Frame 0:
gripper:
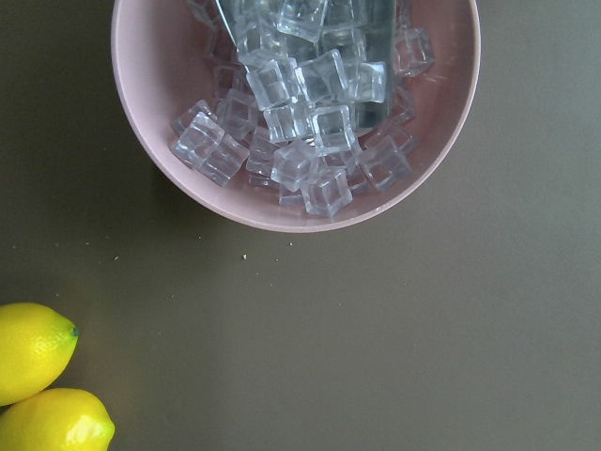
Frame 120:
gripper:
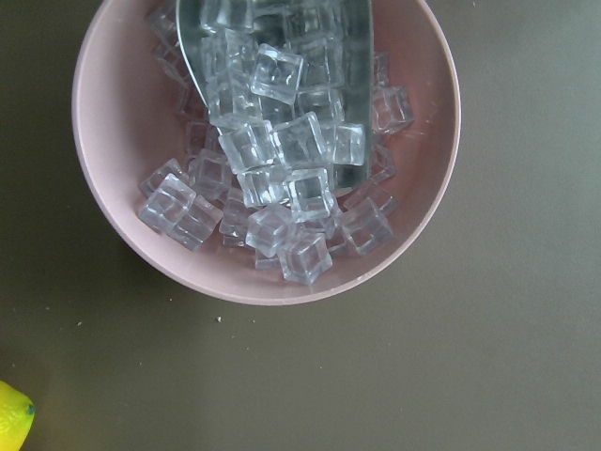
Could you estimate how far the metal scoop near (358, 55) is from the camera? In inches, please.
9.1 inches.
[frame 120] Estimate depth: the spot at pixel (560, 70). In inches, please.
13.3 inches.
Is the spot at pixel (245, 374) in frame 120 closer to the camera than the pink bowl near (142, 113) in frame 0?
Nope.
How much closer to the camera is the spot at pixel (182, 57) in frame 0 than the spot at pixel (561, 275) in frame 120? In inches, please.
2.1 inches.
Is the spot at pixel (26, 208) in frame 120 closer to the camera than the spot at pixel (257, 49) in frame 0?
Nope.
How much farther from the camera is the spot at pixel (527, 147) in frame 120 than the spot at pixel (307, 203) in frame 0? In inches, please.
2.8 inches.
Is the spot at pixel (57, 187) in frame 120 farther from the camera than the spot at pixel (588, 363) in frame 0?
Nope.
